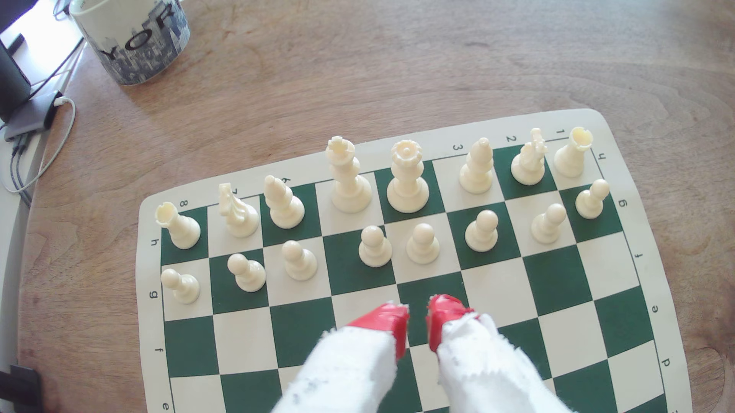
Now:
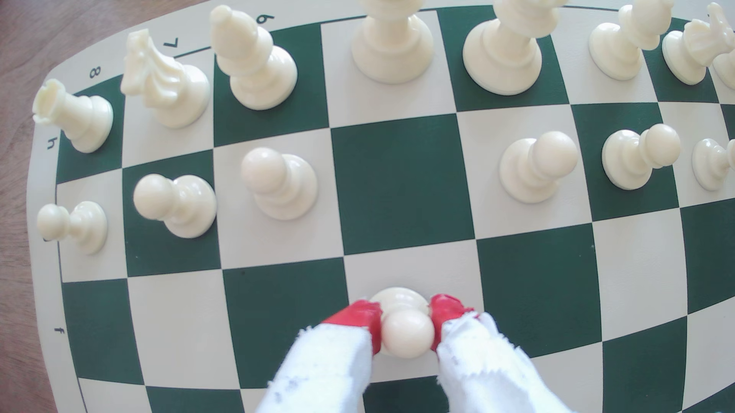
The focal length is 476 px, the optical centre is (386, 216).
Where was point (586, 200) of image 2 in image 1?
[456, 259]
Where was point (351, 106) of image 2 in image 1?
[332, 225]
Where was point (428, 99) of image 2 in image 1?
[370, 219]
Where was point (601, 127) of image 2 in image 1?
[465, 221]
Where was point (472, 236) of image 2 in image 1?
[394, 282]
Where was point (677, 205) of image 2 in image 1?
[519, 256]
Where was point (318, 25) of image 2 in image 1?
[313, 184]
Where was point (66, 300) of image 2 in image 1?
[166, 331]
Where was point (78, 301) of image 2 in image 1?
[176, 331]
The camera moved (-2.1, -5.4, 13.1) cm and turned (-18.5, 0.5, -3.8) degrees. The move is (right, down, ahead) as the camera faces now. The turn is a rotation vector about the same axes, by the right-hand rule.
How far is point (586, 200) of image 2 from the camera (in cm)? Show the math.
Match in image 1: (456, 259)
Lens distortion: too large to triangulate
Depth ≈ 13.1 cm
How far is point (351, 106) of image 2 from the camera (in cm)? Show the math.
Match in image 1: (332, 225)
Lens distortion: small
Corrected for the turn = (332, 225) rotated by (18.5, -0.5, 3.8) degrees = (330, 63)
Parallax in y = 63 − 106 = -43 px
Pixels from centre = 63 − 216 = -153 px
Depth = (focal length × move down − pixels from centre × move ahead) / parallax = (476 × (-5.4) − (-153) × 13.1) / (-43) = (-2570.4 − (-2004.3)) / (-43) = -566.1 / (-43) = 13.2 cm
